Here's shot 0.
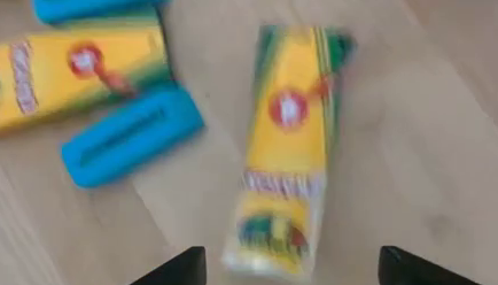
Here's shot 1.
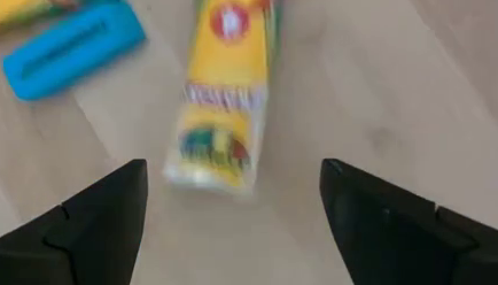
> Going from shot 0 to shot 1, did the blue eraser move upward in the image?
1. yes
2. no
1.
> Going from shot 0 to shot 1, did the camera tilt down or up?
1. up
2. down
2.
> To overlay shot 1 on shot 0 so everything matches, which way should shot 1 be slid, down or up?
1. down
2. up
1.
